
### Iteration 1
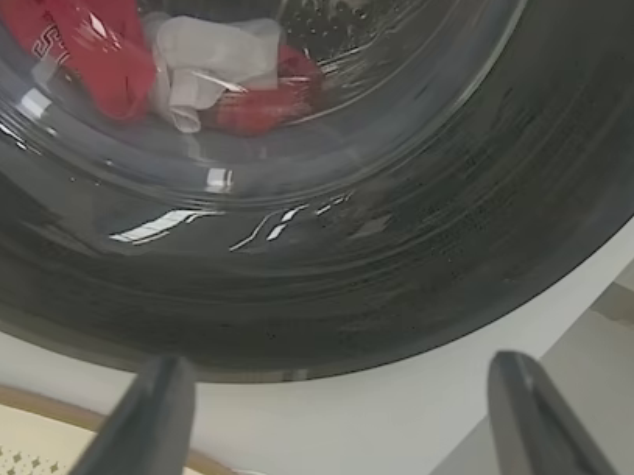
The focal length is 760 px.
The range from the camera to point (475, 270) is thirty-nine centimetres.
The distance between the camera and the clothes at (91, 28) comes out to forty-five centimetres.
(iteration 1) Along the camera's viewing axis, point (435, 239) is thirty-nine centimetres out.

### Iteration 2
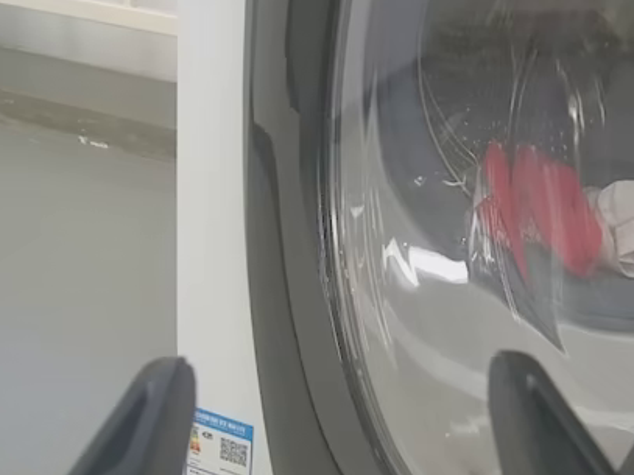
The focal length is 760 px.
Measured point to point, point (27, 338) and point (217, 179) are fifty-two centimetres apart.
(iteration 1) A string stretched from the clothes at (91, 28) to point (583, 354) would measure one hundred seven centimetres.

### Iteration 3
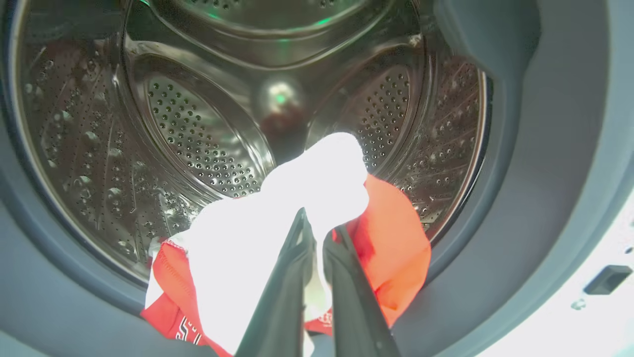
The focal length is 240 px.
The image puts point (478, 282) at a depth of thirteen centimetres.
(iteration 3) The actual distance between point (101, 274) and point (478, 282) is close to twenty-seven centimetres.

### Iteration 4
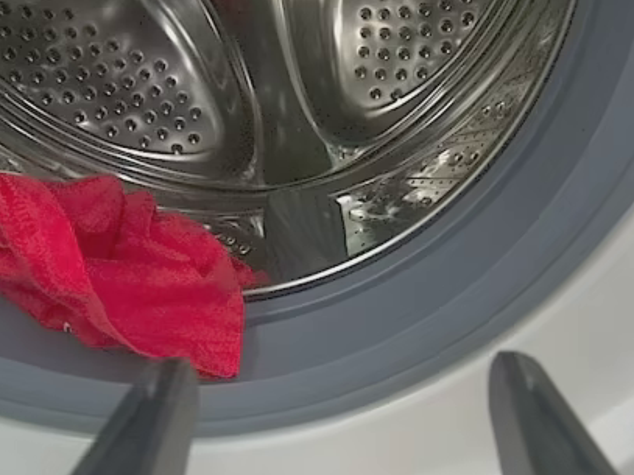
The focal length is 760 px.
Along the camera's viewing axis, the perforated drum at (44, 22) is fifty-eight centimetres out.
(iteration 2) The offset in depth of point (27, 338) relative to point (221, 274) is thirty-seven centimetres.
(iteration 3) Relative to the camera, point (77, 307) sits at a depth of sixteen centimetres.
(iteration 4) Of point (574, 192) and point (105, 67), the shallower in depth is point (574, 192).
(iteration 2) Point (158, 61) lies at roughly one hundred fifty-three centimetres from the camera.
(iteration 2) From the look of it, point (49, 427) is eighty-one centimetres from the camera.
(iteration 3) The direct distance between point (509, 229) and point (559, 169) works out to four centimetres.
